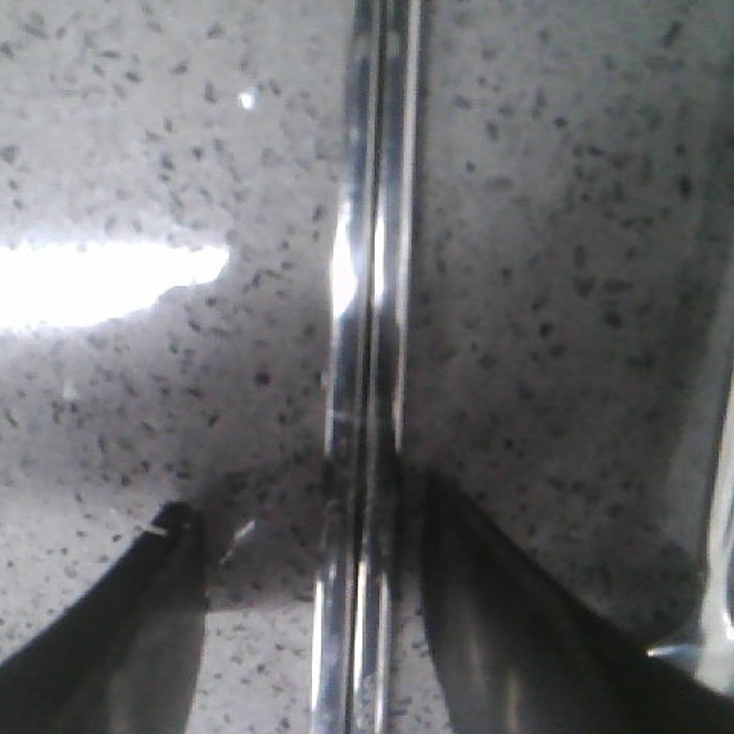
Input: State the lateral offset of the spoon at (708, 649) with respect to the gripper tips.
A) right 2.7 inches
B) left 2.7 inches
Output: A
Input: What forward advance puts the fingertips level with the spoon at (708, 649)?
Output: 0.3 inches
Input: From the wrist camera's point of view, how high or low is the spoon at (708, 649) relative to the gripper's aim?
A) up 1.0 inches
B) down 1.0 inches
Output: B
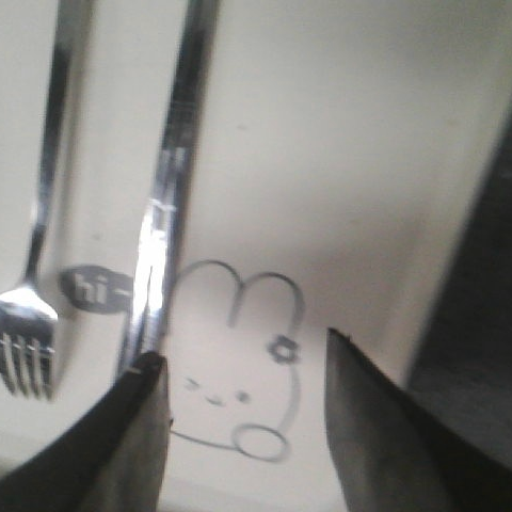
Input: State the lateral offset of the plate at (355, 116) with respect to the gripper tips.
A) left 1.3 inches
B) right 1.3 inches
Output: B
Input: What forward advance puts the fingertips level with the plate at (355, 116)?
A) 6.7 inches
B) 3.0 inches
Output: B
Input: From the wrist camera's point of view, how high or low is the plate at (355, 116) relative to the gripper's aim?
A) down 1.9 inches
B) up 1.9 inches
Output: B
